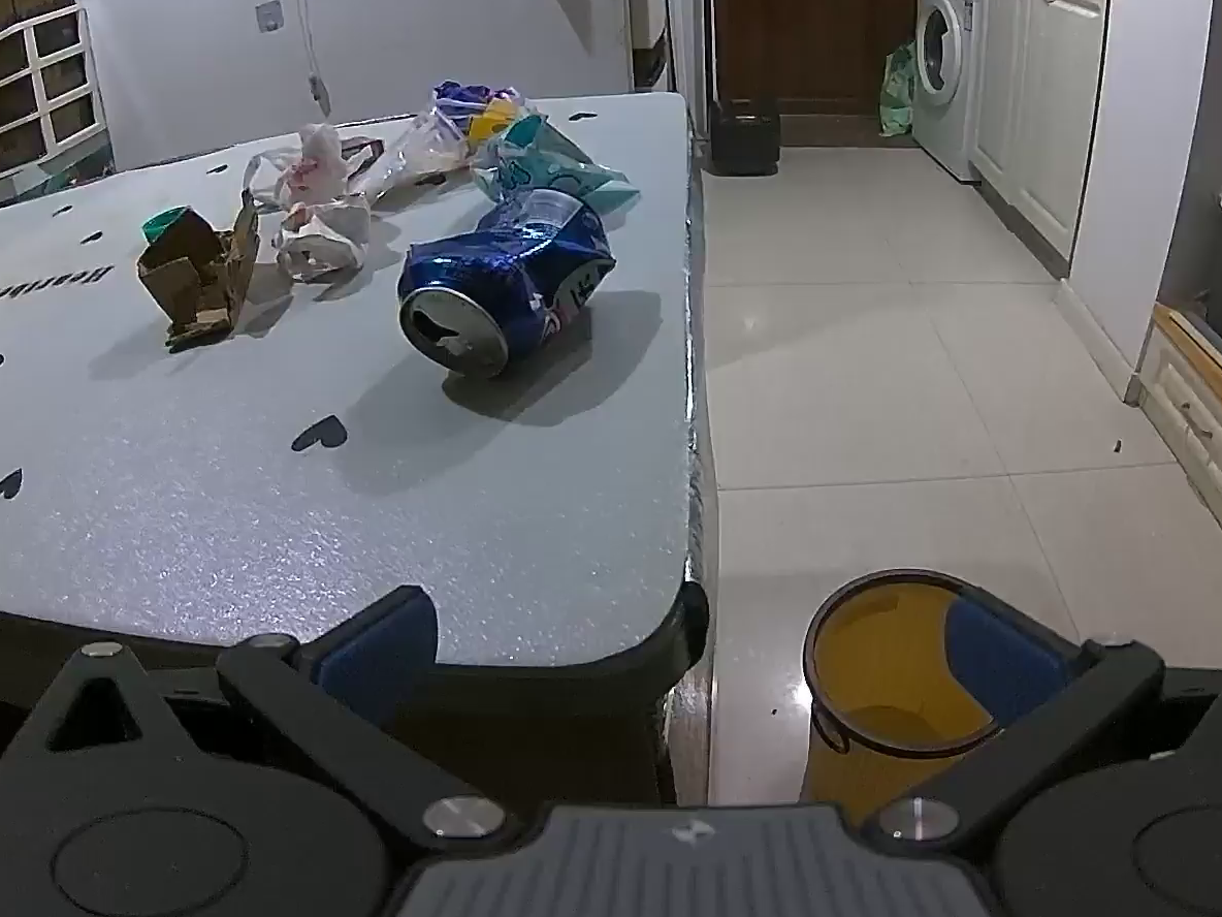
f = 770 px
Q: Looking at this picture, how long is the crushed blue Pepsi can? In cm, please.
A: 10.4 centimeters
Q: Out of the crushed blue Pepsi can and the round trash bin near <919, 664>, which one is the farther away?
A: The round trash bin
